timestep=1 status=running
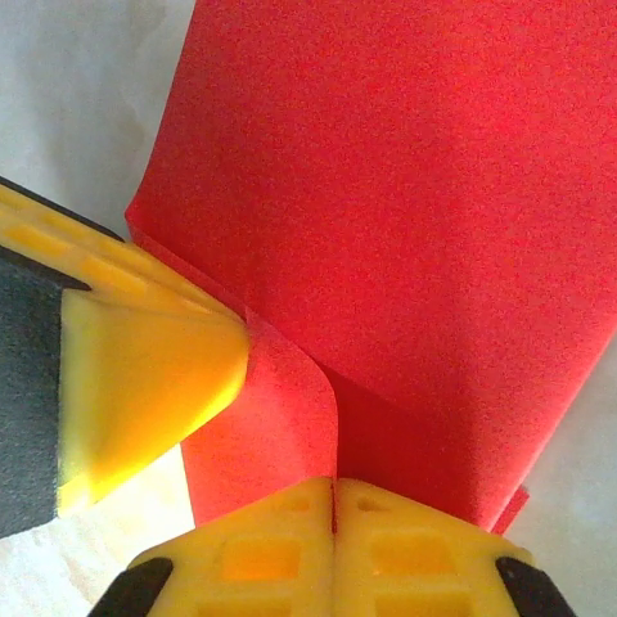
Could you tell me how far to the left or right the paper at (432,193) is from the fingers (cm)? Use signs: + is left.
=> -1.6
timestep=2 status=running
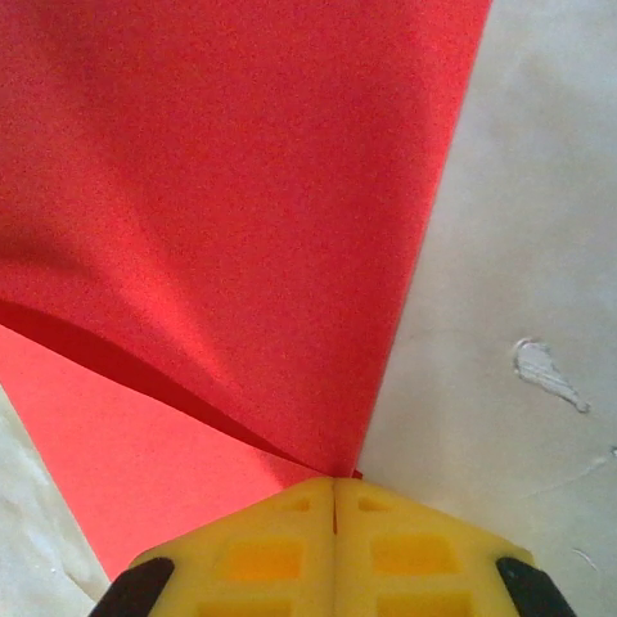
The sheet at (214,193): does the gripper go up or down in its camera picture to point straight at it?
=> up
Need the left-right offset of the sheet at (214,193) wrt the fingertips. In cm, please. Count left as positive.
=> 2.2
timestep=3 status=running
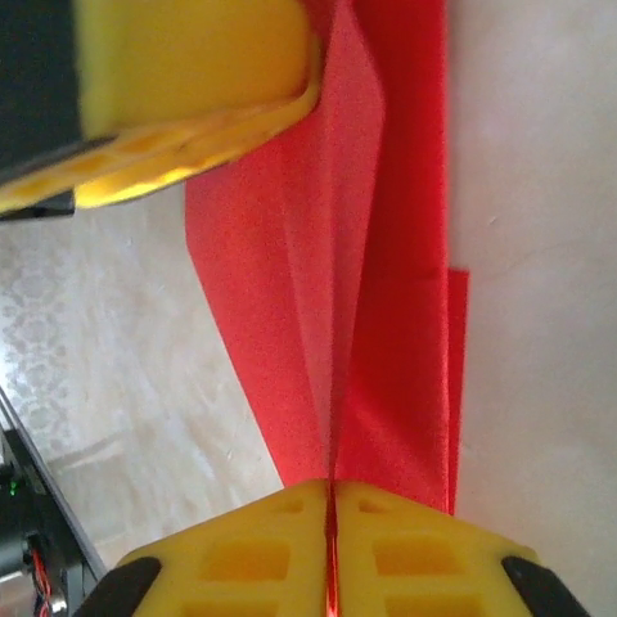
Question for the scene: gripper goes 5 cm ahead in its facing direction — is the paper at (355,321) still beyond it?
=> no
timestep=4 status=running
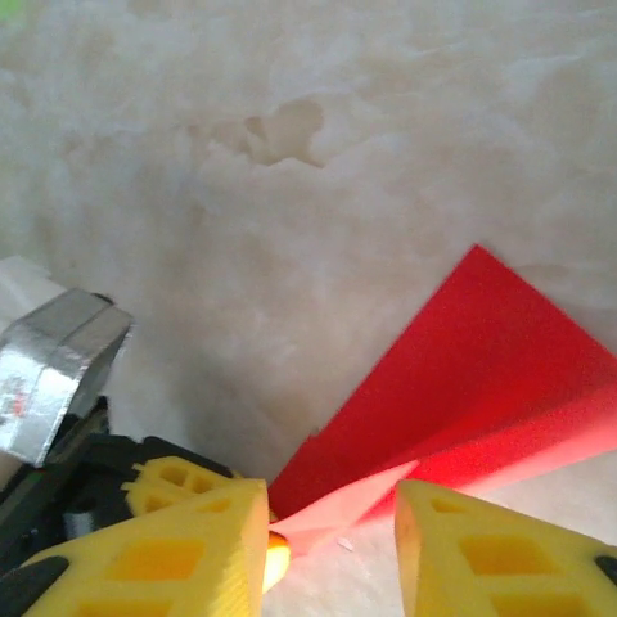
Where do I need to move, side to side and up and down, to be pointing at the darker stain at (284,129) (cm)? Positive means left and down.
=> (1.8, -5.0)
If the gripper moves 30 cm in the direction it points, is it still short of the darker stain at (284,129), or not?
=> no
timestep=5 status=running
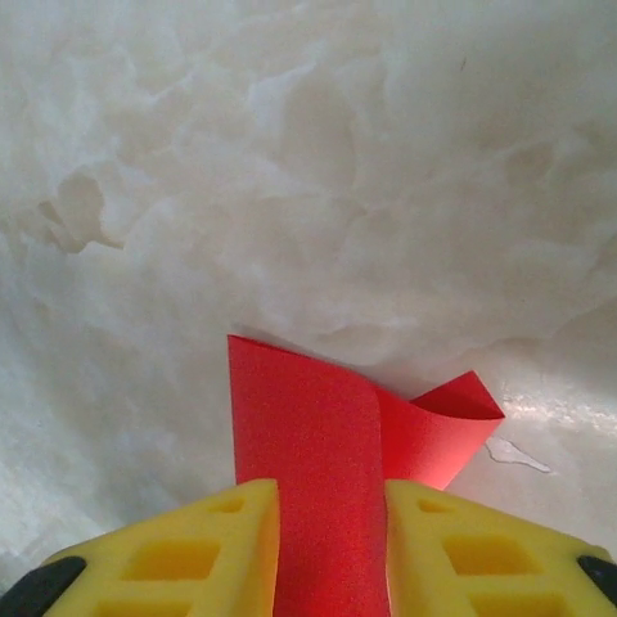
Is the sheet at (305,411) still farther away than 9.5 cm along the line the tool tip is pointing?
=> no
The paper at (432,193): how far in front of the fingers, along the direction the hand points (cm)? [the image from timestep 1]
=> 1.3
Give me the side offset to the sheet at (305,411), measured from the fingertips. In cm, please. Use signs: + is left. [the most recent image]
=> 0.8
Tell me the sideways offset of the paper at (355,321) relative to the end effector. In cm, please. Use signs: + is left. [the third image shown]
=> -0.5
